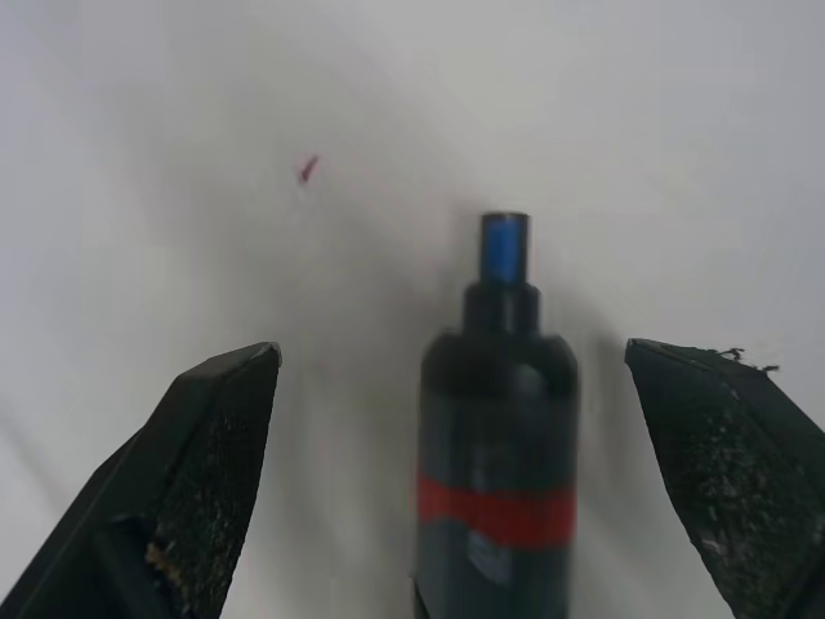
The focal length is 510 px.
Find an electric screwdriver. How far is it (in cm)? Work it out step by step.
Location: (495, 440)
Edges: (419, 414), (578, 418)
Size in pixels = sqrt((578 - 419)^2 + (418 - 414)^2) = 159 px
Physical size: about 3.3 cm
Distance from the camera = focal length * physical size / size in pixels = 510 * 3.3 / 159 = 10.6 cm
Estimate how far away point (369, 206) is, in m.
0.127
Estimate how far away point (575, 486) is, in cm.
10.8
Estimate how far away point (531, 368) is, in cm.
9.8
